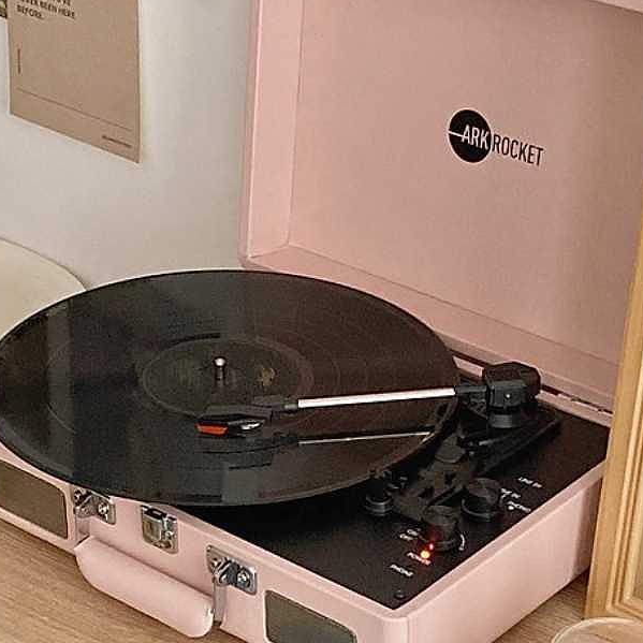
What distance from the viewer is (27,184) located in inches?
73.3

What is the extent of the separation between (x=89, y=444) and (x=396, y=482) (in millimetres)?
220

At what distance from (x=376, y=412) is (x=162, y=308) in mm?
235

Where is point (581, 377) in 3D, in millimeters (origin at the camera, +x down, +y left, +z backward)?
(45, -208, -1369)

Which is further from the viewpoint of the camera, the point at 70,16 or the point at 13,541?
the point at 70,16

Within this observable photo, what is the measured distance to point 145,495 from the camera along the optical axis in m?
1.16

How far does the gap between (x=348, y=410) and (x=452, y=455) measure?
0.27ft

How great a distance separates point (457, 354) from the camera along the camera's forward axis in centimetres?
143

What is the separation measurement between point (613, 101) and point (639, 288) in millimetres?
236

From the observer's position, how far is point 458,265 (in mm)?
1464

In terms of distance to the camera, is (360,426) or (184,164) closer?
(360,426)

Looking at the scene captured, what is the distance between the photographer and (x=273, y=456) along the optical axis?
1.20 meters

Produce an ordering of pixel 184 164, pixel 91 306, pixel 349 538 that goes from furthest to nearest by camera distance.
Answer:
pixel 184 164
pixel 91 306
pixel 349 538

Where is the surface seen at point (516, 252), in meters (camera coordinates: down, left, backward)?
(-0.06, -0.16, -1.42)

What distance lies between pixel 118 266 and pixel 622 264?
64cm

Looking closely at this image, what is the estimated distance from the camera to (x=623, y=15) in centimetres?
128

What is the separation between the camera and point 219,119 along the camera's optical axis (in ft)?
5.36

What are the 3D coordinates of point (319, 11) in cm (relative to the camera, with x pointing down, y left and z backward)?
(-27, 0, -146)

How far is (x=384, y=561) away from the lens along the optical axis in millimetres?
1145

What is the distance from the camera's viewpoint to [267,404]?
1.25m

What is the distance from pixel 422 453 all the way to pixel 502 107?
31 centimetres

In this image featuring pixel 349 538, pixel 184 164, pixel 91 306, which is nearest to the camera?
pixel 349 538

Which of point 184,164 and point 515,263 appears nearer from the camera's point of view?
point 515,263
